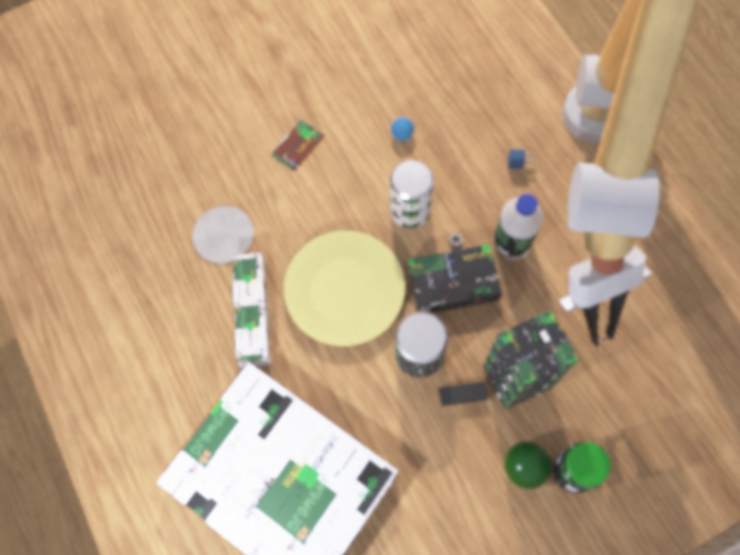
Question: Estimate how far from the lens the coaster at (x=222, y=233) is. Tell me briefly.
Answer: That's 1.33 metres.

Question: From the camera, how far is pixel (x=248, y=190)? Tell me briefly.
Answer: Estimated at 1.36 metres.

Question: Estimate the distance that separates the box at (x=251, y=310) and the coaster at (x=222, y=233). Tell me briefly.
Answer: Looks like 0.16 metres.

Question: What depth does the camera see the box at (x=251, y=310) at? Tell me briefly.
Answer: It's about 1.25 metres away.

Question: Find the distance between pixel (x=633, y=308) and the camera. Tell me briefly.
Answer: Roughly 1.28 metres.

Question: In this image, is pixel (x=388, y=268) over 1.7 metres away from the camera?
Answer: Nope

